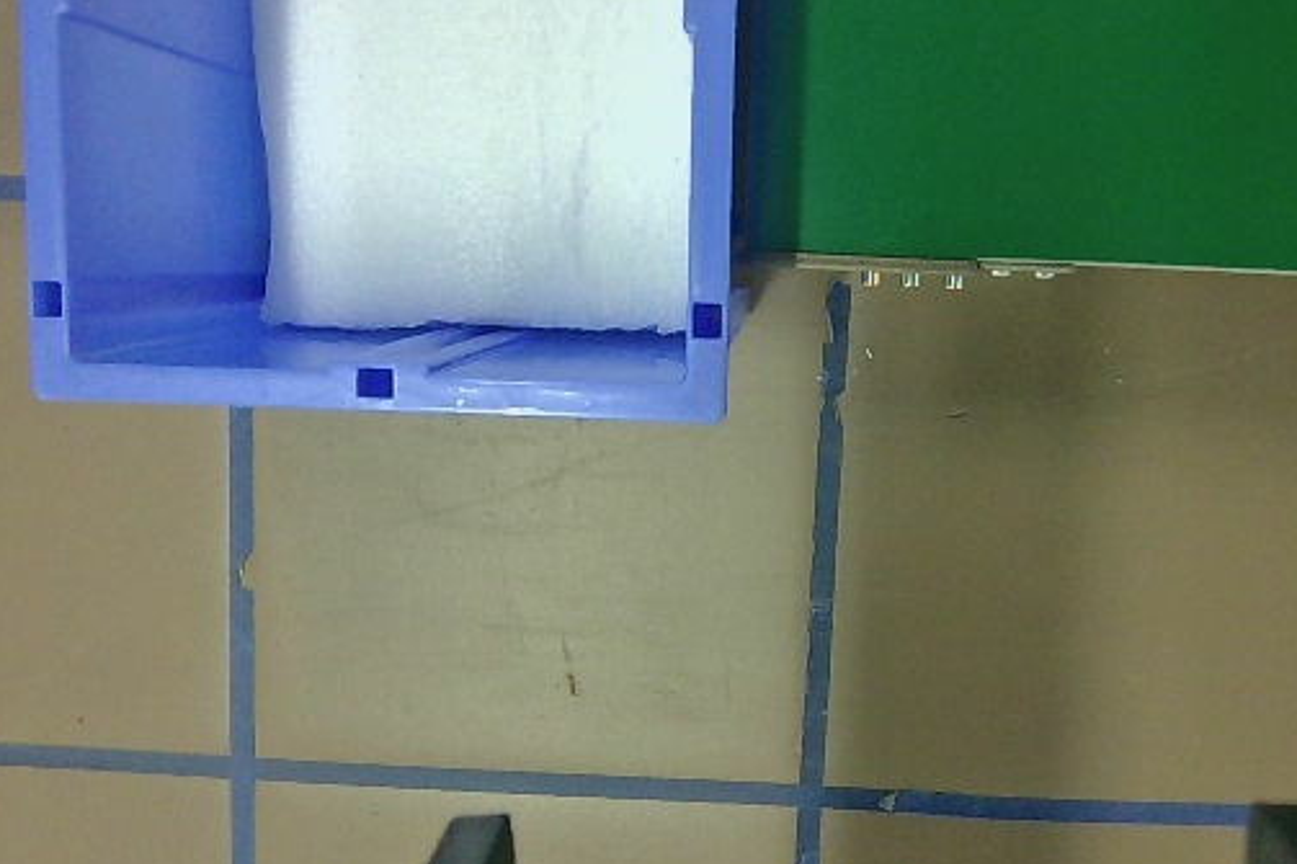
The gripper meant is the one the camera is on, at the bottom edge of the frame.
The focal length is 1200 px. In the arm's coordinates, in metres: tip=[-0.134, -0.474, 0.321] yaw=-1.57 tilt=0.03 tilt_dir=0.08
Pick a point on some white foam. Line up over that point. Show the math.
White foam: at (475, 50)
Going straight down, the gripper lands at: (817, 485)
Offset right in the image ≈ -0.122 m
Offset up in the image ≈ 0.167 m
Image right, in the arm's axes = (cos(yaw), sin(yaw)) = (cos(-1.57), sin(-1.57)) = (0.001, -1.000)
Image up, in the arm's axes = (-sin(yaw), cos(yaw)) = (1.000, 0.001)
Move = offset right * image right + offset up * image up = -0.122 * (0.001, -1.000) + 0.167 * (1.000, 0.001) = (0.167, 0.122) m
Goal = tip + move = (-0.134, -0.474) + (0.167, 0.122) = (0.033, -0.352) m
Distance to move = sqrt(0.167^2 + 0.122^2) = 0.207 m
Lined up to begin with (within 0.02 m)? 0.207 >= 0.02, so no
